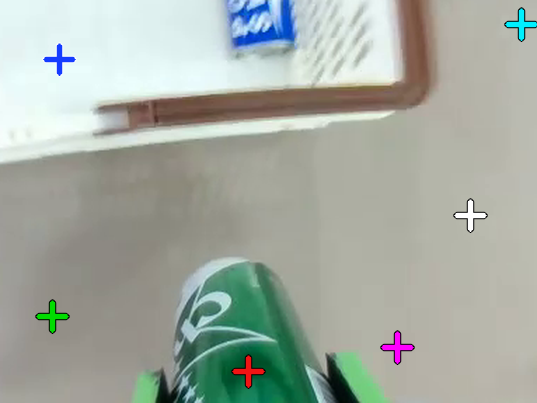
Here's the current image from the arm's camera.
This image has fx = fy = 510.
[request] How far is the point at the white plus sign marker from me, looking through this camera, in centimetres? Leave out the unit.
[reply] 48
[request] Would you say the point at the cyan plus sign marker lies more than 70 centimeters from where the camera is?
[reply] No
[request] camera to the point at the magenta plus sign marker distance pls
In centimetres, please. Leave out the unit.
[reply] 48
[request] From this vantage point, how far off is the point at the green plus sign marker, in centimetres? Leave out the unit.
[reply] 40
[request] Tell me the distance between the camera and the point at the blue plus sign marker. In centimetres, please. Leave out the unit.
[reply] 38
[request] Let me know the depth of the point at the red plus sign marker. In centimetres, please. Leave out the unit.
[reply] 12
